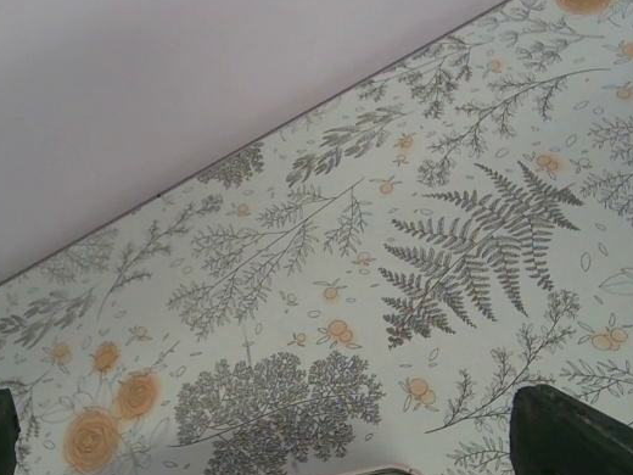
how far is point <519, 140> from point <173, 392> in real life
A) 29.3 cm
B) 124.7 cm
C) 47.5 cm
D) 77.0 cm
A
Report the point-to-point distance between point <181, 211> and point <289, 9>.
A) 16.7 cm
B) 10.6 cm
A
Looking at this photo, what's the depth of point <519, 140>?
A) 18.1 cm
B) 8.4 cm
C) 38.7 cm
C
